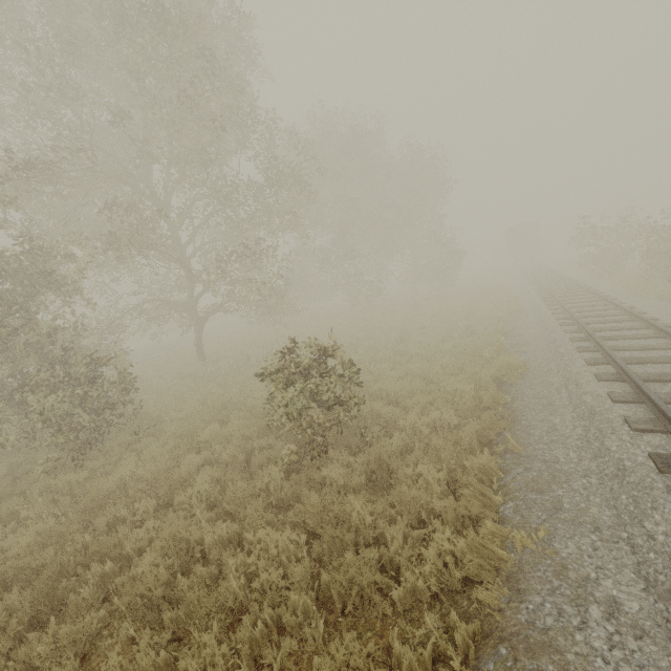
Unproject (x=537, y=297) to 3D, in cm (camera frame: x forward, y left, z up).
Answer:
(1761, -1059, 201)

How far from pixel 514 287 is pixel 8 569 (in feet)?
87.9

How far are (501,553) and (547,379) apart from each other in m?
5.23

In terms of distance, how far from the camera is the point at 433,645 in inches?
131

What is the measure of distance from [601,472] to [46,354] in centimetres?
1275

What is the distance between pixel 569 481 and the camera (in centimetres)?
443

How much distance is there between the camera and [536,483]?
178 inches

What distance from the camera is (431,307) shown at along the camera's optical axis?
21.4m

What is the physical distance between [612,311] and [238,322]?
28828 mm

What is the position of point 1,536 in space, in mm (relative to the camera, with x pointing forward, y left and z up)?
(6008, 5980, -3595)

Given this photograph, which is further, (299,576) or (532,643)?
(299,576)

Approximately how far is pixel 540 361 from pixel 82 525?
10.6 meters

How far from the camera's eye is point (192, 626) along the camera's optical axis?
10.7 feet

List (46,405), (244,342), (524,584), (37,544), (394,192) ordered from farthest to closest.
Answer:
(394,192)
(244,342)
(46,405)
(37,544)
(524,584)

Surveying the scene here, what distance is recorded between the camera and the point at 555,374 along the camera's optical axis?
7.88 metres

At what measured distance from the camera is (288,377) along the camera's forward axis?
23.7ft

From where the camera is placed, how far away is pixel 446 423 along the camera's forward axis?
22.1 ft

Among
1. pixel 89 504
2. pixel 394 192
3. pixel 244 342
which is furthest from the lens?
pixel 394 192

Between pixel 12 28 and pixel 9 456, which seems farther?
pixel 12 28

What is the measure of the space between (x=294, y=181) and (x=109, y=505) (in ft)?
46.1

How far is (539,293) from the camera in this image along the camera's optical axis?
1848 centimetres

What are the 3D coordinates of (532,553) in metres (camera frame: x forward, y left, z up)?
(3.56, -2.09, -2.31)
